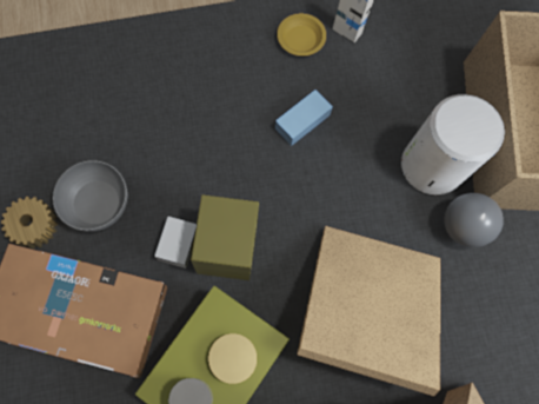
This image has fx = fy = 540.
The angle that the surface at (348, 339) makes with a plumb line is 64 degrees.
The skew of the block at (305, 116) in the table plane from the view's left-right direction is 41 degrees.
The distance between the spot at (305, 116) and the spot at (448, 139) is 17.3 cm.
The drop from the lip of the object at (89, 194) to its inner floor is 2.8 cm.
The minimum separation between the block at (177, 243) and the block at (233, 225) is 0.6 cm.
